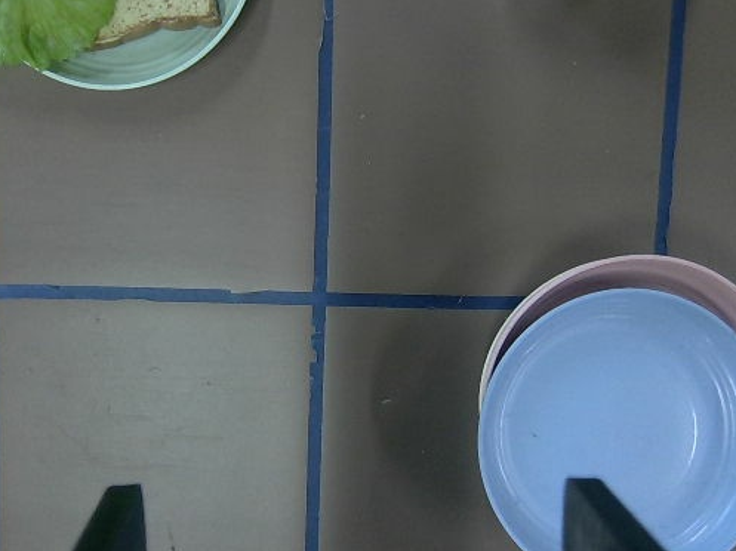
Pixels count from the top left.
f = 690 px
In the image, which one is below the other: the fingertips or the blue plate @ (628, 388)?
the fingertips

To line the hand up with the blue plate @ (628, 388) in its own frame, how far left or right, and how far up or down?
22.5 cm to the right; 8.0 cm down

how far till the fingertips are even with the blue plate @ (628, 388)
~32.9 cm

